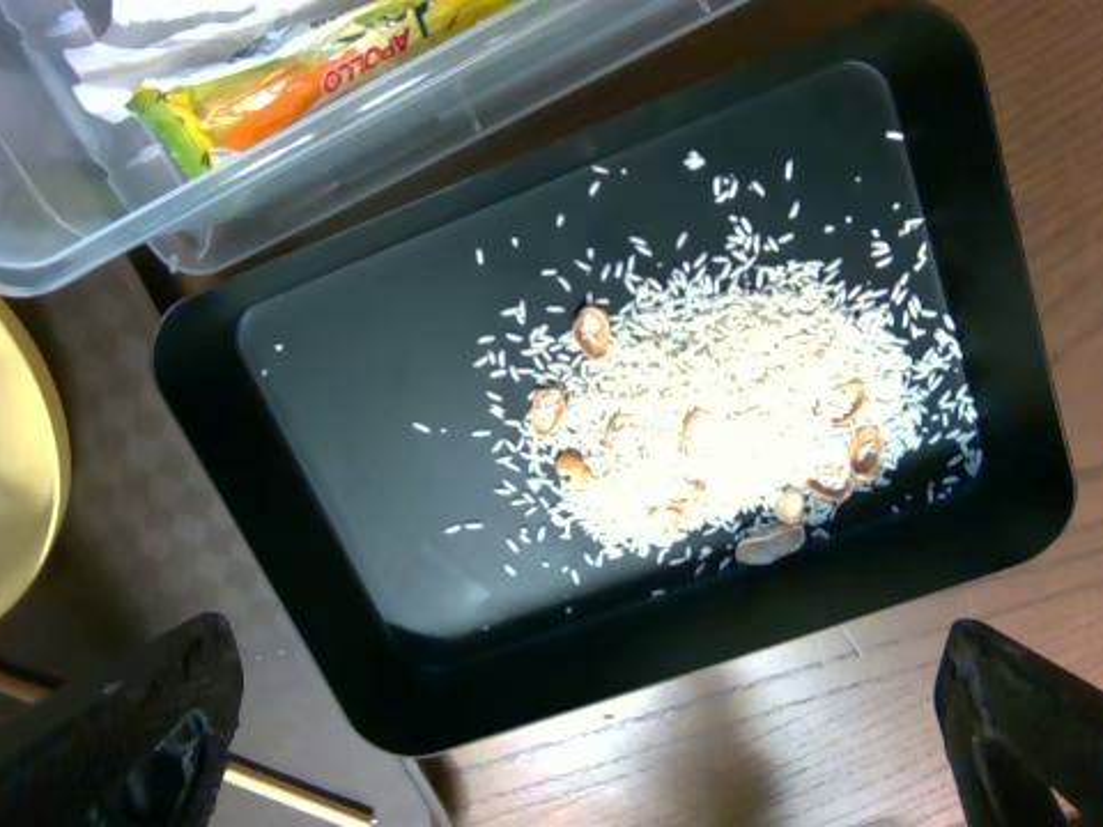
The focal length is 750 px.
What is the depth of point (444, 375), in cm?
27.9
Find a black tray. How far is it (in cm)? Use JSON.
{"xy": [456, 653], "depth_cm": 31.5}
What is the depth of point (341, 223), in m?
0.263
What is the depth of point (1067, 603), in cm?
30.5
